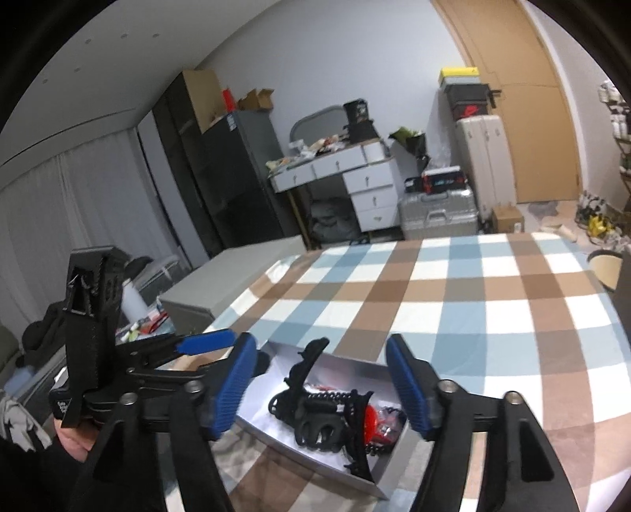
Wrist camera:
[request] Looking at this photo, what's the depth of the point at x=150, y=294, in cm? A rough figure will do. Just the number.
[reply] 136
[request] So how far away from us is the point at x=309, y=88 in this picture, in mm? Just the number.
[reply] 1710
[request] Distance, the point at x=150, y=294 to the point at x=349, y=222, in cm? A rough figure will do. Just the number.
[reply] 162
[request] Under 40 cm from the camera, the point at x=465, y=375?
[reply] yep
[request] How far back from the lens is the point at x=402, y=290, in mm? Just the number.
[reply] 375
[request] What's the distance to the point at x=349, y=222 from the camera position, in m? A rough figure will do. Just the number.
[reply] 1.94
